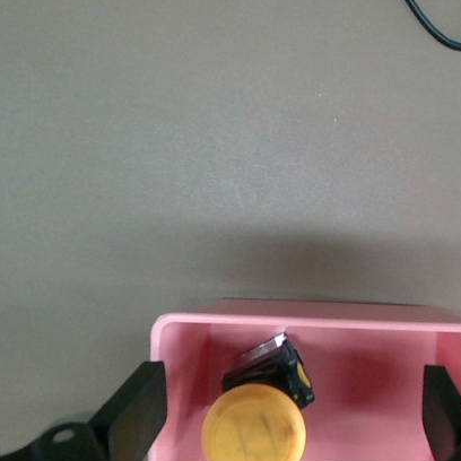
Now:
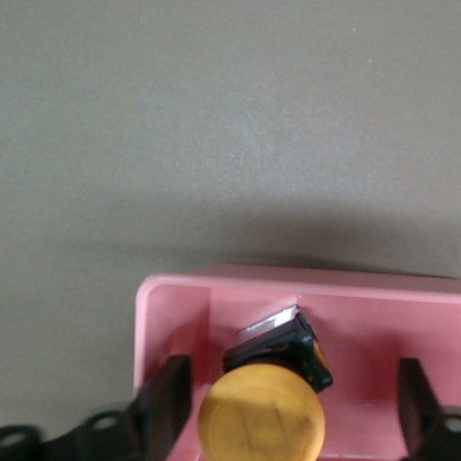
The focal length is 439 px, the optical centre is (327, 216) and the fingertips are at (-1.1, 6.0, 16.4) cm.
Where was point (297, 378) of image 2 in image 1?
[282, 395]
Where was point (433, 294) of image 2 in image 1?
[398, 322]
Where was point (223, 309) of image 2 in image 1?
[221, 339]
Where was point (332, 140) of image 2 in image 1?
[306, 189]
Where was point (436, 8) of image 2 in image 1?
[388, 74]
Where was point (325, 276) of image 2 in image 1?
[309, 309]
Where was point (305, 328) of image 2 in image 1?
[291, 353]
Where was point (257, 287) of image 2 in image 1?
[250, 321]
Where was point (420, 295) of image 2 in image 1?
[388, 324]
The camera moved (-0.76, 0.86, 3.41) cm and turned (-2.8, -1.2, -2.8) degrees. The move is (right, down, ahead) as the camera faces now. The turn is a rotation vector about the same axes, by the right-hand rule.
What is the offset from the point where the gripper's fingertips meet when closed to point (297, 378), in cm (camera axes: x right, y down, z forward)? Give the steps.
Same point in image 1: (282, 395)
Lens distortion: small
Without the rotation = (282, 395) rotated by (2.8, 1.2, 2.8) degrees = (284, 368)
Disparity in x = 284 - 297 = -13 px
Pixels from centre = 284 - 327 = -43 px
Depth = (focal length · move right - pixels from centre · move ahead) / disparity = (439 · (-0.76) - (-43) · 3.41) / (-13) = (-333.64 - (-146.63)) / (-13) = -187.01 / (-13) = 14.4 cm
Right of the camera = (x - centre x) · depth / focal length = (297 - 327) · 14.4 / 439 = -1.0 cm
Down from the camera = (y - centre y) · depth / focal length = (378 - 216) · 14.4 / 439 = 5.3 cm
From the fingertips = (right, down, depth) - fingertips = (-1.0, 5.3, 14.4) - (-1.1, 6.0, 16.4) = (0.1, -0.7, -2.0) cm
Between the fingers? yes
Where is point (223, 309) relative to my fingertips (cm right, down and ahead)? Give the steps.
Same point in image 1: (221, 339)
Lens distortion: small
Without the rotation = (221, 339) rotated by (2.8, 1.2, 2.8) degrees = (227, 311)
Disparity in x = 227 - 223 = 4 px, too small to triangulate
Depth by eye ≈ 20.5 cm
Right of the camera = (x - centre x) · depth / focal length = (223 - 327) · 20.5 / 439 = -4.9 cm
Down from the camera = (y - centre y) · depth / focal length = (309 - 216) · 20.5 / 439 = 4.3 cm
From the fingertips = (right, down, depth) - fingertips = (-4.9, 4.3, 20.5) - (-1.1, 6.0, 16.4) = (-3.8, -1.7, 4.1) cm
Between the fingers? no
